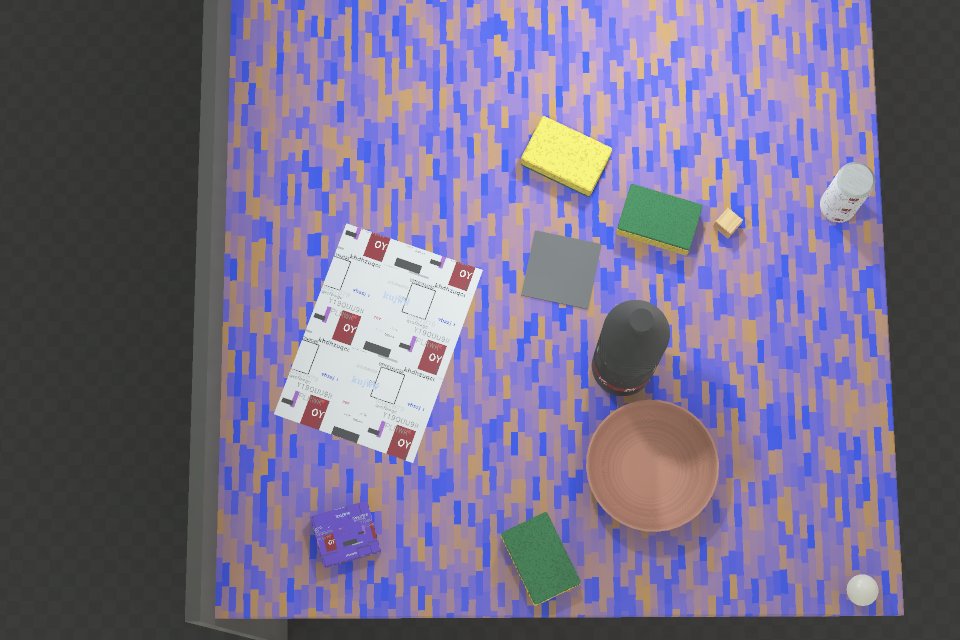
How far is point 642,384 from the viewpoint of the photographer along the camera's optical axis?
7.988ft

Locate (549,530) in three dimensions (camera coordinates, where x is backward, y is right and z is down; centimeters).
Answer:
(-242.3, 9.6, 29.1)

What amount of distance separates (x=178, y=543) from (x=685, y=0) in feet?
4.813

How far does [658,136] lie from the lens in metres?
2.574

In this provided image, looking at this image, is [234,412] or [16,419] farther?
[16,419]

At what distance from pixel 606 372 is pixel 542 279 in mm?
211

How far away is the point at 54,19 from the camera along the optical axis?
3586 millimetres

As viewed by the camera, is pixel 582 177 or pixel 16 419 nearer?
pixel 582 177

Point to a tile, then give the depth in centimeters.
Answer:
(561, 269), 253.0 centimeters

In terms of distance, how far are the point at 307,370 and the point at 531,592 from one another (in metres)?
0.448

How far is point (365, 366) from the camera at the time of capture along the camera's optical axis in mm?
2503

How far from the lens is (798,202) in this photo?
255.3 cm

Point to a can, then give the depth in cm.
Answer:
[847, 192], 241.7 cm

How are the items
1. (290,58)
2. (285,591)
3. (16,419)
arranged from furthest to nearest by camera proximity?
(16,419) > (290,58) > (285,591)

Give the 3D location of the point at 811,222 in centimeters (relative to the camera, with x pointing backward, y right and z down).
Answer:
(-254.6, 48.1, -14.2)

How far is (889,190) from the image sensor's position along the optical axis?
3506 mm

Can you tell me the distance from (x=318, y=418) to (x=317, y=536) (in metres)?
0.171

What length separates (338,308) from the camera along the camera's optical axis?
8.270ft

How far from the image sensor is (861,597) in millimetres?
2394
